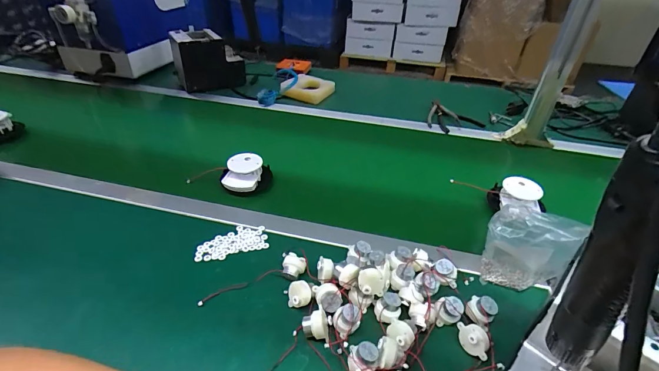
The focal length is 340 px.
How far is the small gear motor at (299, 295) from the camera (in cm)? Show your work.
Opposite edges: (299, 280), (299, 308)
True span: about 3.7 cm
Span in the image = 308 - 280 = 28 px
Distance = focal length * true span / span in the image = 340 * 3.7 / 28 = 44.9 cm
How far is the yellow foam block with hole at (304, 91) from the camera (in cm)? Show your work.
Opposite edges: (281, 82), (330, 95)
True span: about 15.7 cm
Span in the image = sqrt((330 - 281)^2 + (95 - 82)^2) = 51 px
Distance = focal length * true span / span in the image = 340 * 15.7 / 51 = 104.7 cm
